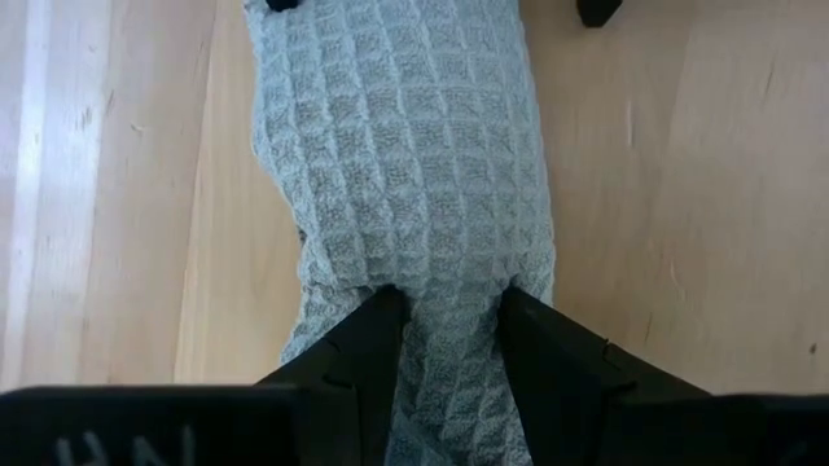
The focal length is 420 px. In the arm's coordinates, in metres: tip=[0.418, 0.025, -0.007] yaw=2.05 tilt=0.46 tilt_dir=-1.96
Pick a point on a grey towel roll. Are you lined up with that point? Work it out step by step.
Grey towel roll: at (447, 304)
Going straight down, the gripper lands at: (457, 310)
Gap right in the picture ≈ 0.002 m
Gap up in the picture ≈ 0.004 m
Picture right, in the arm's axes = (cos(yaw), sin(yaw)) = (cos(2.05), sin(2.05)) = (-0.461, 0.887)
Picture up, in the arm's axes = (-sin(yaw), cos(yaw)) = (-0.887, -0.461)
Move = gap right × picture right + gap up × picture up = 0.002 × (-0.461, 0.887) + 0.004 × (-0.887, -0.461) = (-0.004, 0.000) m
Goal = tip + move = (0.418, 0.025) + (-0.004, 0.000) = (0.414, 0.025) m
Length of the move = √((-0.004)² + 0.000²) = 0.004 m
Lined up (within 0.02 m)? 0.004 < 0.02, so yes
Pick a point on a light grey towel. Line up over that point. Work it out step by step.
Light grey towel: at (408, 155)
Going straight down, the gripper lands at: (457, 310)
Gap right in the picture ≈ -0.006 m
Gap up in the picture ≈ 0.037 m
Picture right, in the arm's axes = (cos(yaw), sin(yaw)) = (cos(2.05), sin(2.05)) = (-0.461, 0.887)
Picture up, in the arm's axes = (-sin(yaw), cos(yaw)) = (-0.887, -0.461)
Move = gap right × picture right + gap up × picture up = -0.006 × (-0.461, 0.887) + 0.037 × (-0.887, -0.461) = (-0.030, -0.022) m
Goal = tip + move = (0.418, 0.025) + (-0.030, -0.022) = (0.388, 0.003) m
Length of the move = √((-0.030)² + (-0.022)²) = 0.037 m
Lined up before moving (within 0.02 m)? 0.037 ≥ 0.02, so no
